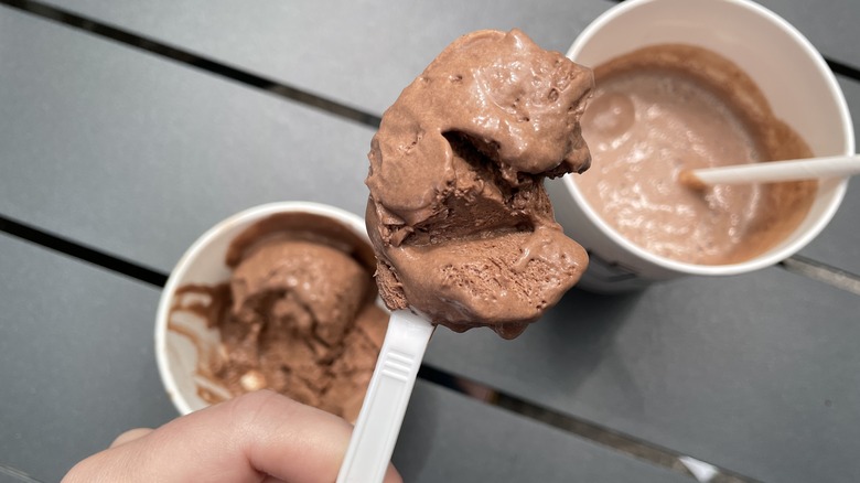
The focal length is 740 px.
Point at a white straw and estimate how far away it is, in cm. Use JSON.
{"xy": [773, 172], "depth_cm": 22.8}
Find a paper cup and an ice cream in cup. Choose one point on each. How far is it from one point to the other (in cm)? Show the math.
Paper cup: at (213, 272), depth ≈ 27.4 cm
Ice cream in cup: at (272, 310), depth ≈ 27.7 cm
Gap in the image plane ≈ 2.6 cm
Depth gap = 27.7 − 27.4 = 0.3 cm
Total distance = √(gap in the image plane² + depth gap²) = √(2.6² + 0.3²) = 2.6 cm
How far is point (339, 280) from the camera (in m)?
0.269
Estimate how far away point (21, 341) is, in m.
0.308
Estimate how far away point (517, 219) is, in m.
0.199
